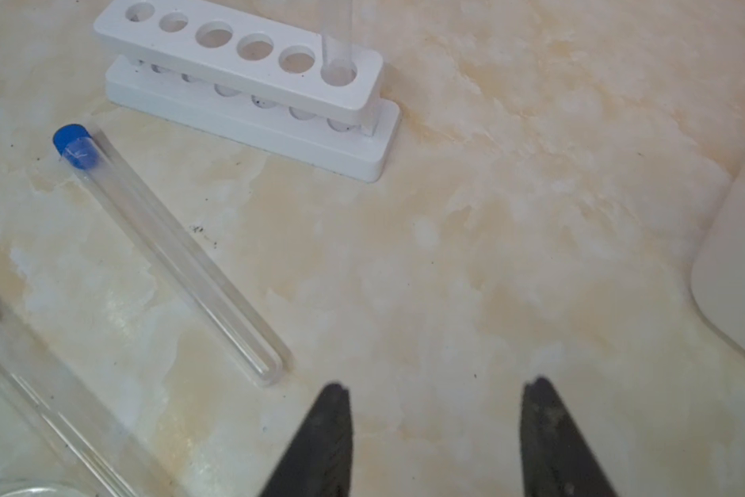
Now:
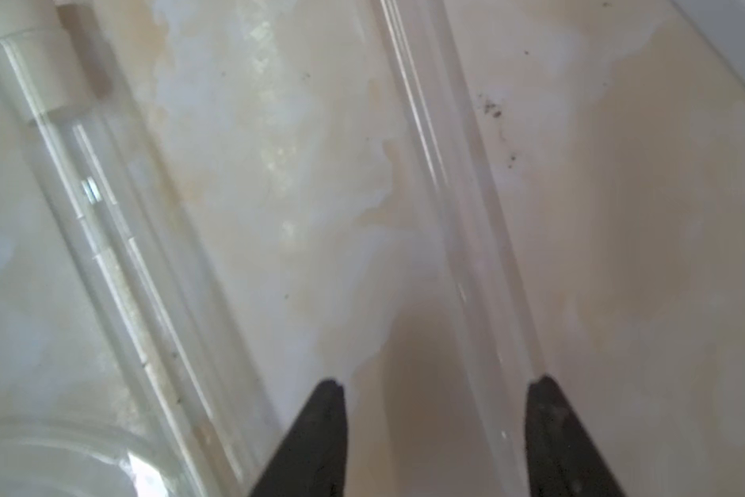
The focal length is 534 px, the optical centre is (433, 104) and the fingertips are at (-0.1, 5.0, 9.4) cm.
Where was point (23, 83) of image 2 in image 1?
out of view
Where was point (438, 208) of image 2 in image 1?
[184, 283]
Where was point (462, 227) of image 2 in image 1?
[199, 285]
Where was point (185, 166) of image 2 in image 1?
[46, 330]
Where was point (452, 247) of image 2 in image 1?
[197, 296]
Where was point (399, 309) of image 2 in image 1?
[178, 337]
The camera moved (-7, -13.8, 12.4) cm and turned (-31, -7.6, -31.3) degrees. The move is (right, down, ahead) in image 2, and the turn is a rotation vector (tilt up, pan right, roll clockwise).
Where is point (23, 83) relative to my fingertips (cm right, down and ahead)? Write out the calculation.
In image 1: out of view, so can't triangulate
Estimated depth ≈ 10.0 cm
Right of the camera = (x − centre x) × depth ÷ focal length = (23 − 433) × 10.0 ÷ 534 = -7.7 cm
Down from the camera = (y − centre y) × depth ÷ focal length = (83 − 104) × 10.0 ÷ 534 = -0.4 cm
From the fingertips = (right, down, depth) − fingertips = (-7.7, -0.4, 10.0) − (-0.1, 5.0, 9.4) = (-7.6, -5.4, 0.6) cm
Would the fingertips close on that exact spot? no
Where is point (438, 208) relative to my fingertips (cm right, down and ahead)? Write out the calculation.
In image 1: (184, 283)
Lens distortion: small
With the camera's turn undone = (184, 283) rotated by (31, 7.6, 31.3) degrees = (281, -136)
Parallax in y = -136 − 208 = -344 px
Pixels from centre = -136 − 104 = -240 px
Depth = (focal length × move down − pixels from centre × move ahead) ÷ parallax = (534 × (-13.8) − (-240) × 12.4) ÷ (-344) = (-7369.2 − (-2976)) ÷ (-344) = -4393.2 ÷ (-344) = 12.8 cm
Right of the camera ≈ 0.1 cm
Down from the camera ≈ 2.3 cm
From the fingertips = (right, down, depth) − fingertips = (0.1, 2.3, 12.8) − (-0.1, 5.0, 9.4) = (0.2, -2.7, 3.4) cm
Would the fingertips close on that exact spot? no
